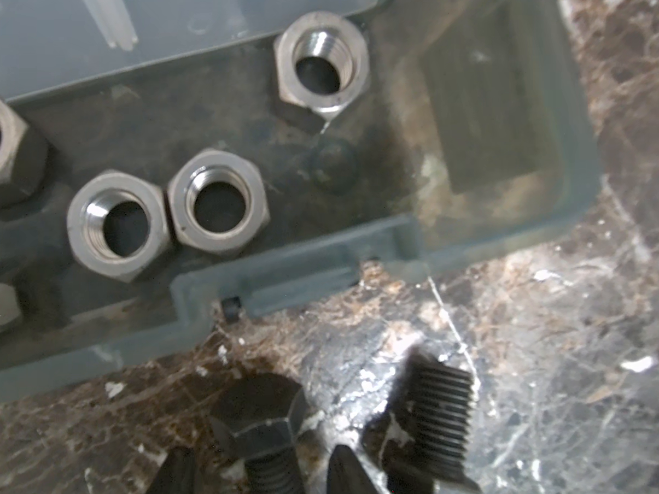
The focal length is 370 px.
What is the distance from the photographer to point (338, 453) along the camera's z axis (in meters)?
0.089

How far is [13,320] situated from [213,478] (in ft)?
0.216

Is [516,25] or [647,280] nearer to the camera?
[516,25]

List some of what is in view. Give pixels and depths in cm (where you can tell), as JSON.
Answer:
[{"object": "black screw", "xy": [270, 443], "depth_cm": 8.2}, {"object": "counter", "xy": [648, 386], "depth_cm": 13.3}, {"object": "box", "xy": [296, 275]}]

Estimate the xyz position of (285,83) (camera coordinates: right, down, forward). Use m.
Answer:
(-0.012, -0.038, 0.094)

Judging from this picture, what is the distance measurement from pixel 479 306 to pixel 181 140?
0.099 meters

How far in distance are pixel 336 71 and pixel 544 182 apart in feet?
0.199

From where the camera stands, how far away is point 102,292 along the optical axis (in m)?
0.092

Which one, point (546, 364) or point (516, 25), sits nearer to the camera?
point (516, 25)

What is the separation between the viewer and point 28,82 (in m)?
0.081

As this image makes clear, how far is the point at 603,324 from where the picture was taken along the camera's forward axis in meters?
0.131

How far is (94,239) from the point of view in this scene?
0.082m

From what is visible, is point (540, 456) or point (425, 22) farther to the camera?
point (540, 456)

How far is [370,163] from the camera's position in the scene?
113 millimetres

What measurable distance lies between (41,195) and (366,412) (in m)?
0.108

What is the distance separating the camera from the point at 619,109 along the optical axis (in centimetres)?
13.5

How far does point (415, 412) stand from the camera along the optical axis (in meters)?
0.107

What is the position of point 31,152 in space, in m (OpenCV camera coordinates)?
(-0.074, -0.022, 0.080)
